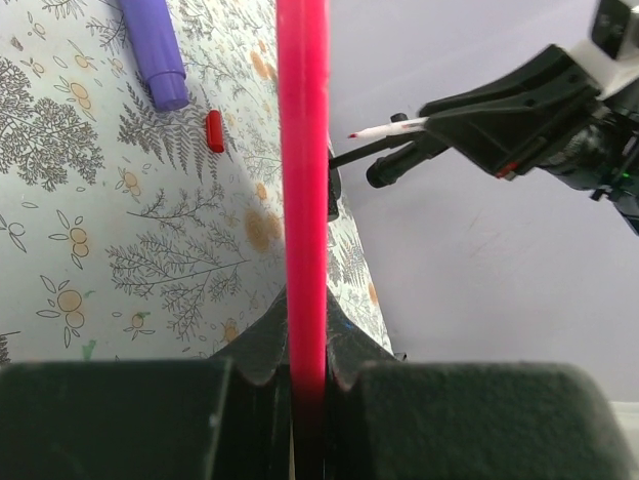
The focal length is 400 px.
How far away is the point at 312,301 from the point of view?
0.226ft

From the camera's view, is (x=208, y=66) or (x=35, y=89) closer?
(x=35, y=89)

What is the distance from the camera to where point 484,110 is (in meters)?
0.32

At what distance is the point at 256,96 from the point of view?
49.6cm

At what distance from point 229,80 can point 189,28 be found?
0.212ft

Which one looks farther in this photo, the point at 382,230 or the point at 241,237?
the point at 382,230

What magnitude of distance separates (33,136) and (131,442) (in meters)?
0.23

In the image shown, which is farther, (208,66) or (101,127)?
(208,66)

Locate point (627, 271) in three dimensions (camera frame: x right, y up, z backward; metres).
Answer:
(0.489, -0.050, -0.639)

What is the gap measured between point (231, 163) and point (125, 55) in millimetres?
129

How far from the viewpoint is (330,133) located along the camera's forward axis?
815mm

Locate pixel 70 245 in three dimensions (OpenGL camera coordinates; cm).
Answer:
(-13.1, -0.3, -20.7)

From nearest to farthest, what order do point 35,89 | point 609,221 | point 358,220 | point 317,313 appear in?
1. point 317,313
2. point 35,89
3. point 609,221
4. point 358,220

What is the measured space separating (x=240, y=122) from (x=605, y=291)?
627 millimetres

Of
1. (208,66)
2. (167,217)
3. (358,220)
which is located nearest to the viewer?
(167,217)

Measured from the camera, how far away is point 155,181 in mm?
282

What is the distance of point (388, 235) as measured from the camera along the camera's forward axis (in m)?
0.77

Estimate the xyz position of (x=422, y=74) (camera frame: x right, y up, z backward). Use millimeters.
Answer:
(191, 307, -750)

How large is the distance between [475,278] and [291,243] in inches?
28.26

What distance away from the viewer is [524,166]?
1.133 ft

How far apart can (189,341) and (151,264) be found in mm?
57

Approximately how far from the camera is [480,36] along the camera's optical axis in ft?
2.34

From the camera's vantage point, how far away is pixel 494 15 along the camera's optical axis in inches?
27.80
